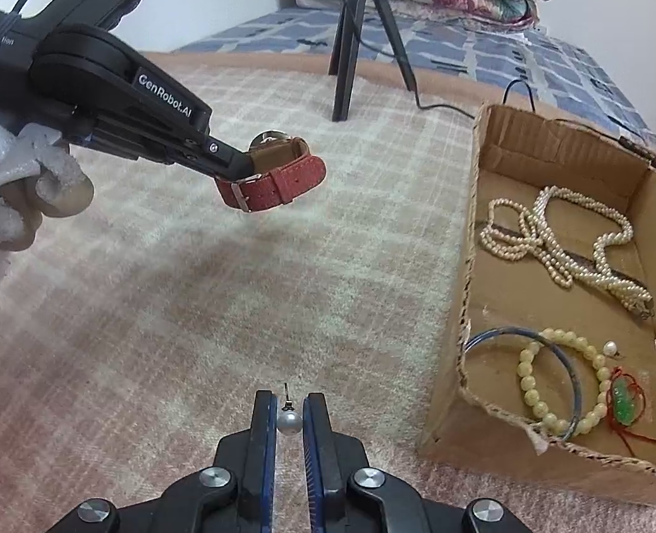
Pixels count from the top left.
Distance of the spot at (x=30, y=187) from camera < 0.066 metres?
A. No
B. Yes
A.
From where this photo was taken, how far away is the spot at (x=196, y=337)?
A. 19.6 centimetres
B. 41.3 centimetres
A.
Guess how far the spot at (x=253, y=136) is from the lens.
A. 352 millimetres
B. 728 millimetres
A.
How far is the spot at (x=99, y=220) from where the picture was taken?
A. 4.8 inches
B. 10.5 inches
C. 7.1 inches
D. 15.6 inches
B.
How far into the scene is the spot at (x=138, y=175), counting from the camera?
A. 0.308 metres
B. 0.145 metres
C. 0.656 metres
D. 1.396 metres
A.
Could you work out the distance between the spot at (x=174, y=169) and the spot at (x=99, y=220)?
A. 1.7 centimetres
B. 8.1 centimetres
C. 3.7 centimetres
B.
